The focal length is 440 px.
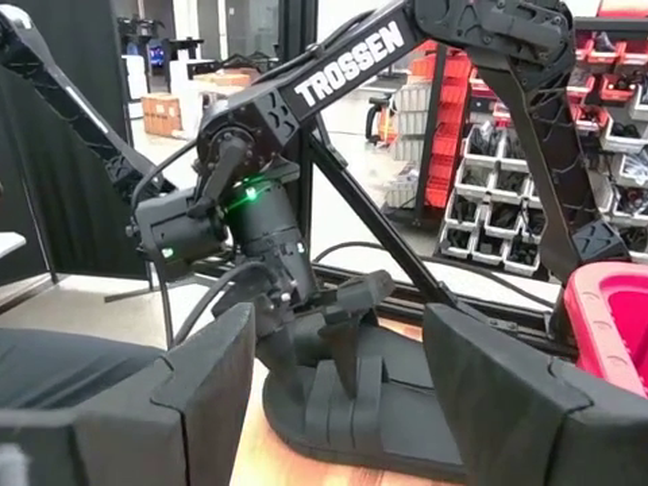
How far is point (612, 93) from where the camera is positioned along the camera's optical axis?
171.7 cm

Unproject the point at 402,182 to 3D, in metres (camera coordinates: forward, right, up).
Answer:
(2.688, 0.472, 0.362)

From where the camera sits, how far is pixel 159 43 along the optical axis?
462.8 cm

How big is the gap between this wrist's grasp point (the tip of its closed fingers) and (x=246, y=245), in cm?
27.8

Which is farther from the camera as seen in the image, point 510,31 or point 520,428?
point 510,31

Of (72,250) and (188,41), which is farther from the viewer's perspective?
(188,41)

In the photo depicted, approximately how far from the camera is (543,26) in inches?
13.62

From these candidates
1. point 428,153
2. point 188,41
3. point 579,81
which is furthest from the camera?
point 188,41

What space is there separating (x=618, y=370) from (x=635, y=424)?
0.210 m

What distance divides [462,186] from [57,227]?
1.879 metres

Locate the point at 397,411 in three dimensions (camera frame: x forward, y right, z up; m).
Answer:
(0.413, 0.068, -0.157)

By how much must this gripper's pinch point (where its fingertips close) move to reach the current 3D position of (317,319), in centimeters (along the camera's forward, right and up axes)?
(27.2, -0.9, -4.7)

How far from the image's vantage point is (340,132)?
14.967ft

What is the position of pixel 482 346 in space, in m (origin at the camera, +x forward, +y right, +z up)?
(0.081, 0.029, -0.019)

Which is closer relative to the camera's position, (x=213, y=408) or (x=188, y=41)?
(x=213, y=408)

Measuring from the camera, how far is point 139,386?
0.206 ft

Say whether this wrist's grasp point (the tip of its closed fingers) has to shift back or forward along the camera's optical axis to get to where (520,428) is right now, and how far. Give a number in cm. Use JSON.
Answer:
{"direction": "back", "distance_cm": 4.0}

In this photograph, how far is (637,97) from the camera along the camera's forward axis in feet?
5.454

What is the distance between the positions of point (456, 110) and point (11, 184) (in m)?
2.064

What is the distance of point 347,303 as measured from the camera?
13.79 inches

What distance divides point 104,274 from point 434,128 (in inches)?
71.83

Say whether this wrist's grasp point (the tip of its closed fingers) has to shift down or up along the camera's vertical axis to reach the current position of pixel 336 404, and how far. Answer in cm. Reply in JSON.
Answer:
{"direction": "down", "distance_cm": 12.6}

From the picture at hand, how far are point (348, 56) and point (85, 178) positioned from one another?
1.834 m

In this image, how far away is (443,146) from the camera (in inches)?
90.52

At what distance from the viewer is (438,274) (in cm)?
66.9

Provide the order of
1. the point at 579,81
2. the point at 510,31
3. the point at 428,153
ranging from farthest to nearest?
1. the point at 428,153
2. the point at 579,81
3. the point at 510,31

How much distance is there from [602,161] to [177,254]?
1957 millimetres
